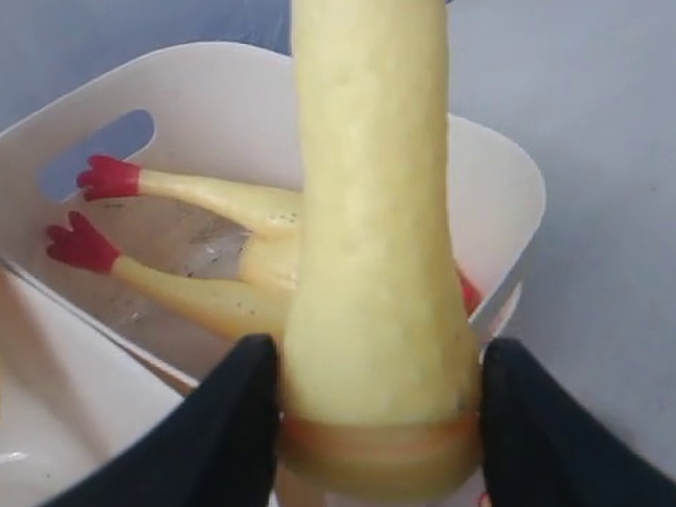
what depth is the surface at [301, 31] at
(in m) Roughly 0.107 m.
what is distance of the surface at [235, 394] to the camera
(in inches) Looks like 3.8 in.
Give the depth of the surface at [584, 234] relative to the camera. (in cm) 47.0 cm or so.
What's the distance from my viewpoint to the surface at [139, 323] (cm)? It's roughly 43.6 cm from the lens.
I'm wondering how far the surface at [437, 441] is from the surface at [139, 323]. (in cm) Roughly 35.8 cm in a straight line.
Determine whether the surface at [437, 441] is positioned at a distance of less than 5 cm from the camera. No.
